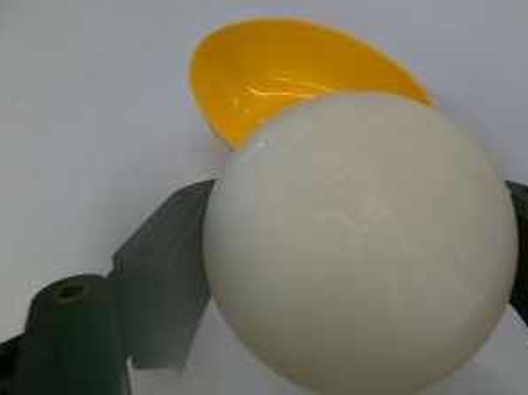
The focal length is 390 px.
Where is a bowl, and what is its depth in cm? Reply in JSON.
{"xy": [285, 74], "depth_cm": 20.0}
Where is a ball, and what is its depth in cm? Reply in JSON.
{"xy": [360, 249], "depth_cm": 6.8}
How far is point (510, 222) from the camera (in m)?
0.077
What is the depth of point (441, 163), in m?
0.075
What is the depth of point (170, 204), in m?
0.085
